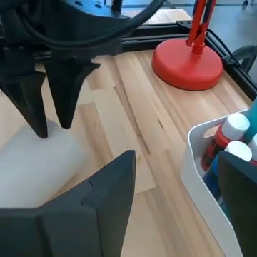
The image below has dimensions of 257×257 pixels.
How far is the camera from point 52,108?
38.7 centimetres

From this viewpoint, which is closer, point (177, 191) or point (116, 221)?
point (116, 221)

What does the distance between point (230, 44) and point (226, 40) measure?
3.03 inches

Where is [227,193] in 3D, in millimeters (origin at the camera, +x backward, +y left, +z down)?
(-89, -40, 27)

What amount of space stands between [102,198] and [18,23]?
7.18 inches

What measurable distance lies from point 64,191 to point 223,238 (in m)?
0.198

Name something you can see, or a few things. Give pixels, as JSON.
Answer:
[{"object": "white tray", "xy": [200, 171]}]

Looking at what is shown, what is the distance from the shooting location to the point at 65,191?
300mm

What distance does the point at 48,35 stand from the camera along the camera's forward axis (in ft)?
0.636

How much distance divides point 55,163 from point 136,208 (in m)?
0.112

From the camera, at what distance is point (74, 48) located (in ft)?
0.607

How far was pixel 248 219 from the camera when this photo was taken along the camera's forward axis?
7.3 cm

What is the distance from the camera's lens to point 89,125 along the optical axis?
36.7 cm

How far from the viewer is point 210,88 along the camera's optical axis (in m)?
0.444

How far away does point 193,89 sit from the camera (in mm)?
432

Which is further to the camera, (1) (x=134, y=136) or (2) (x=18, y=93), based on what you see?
(1) (x=134, y=136)

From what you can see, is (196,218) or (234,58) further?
(234,58)

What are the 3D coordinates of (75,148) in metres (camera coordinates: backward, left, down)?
(-0.268, 0.058, 0.023)
